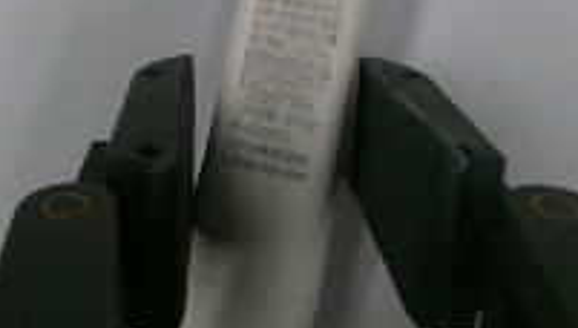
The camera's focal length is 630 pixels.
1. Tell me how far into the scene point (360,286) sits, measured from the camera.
I'd say 4.7 inches.
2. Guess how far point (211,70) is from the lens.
About 4.7 inches.
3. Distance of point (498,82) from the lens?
4.4 inches from the camera.
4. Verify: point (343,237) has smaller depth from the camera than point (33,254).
Nope
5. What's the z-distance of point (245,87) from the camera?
Approximately 3.6 inches.
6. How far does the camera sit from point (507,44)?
It's roughly 4.4 inches from the lens.
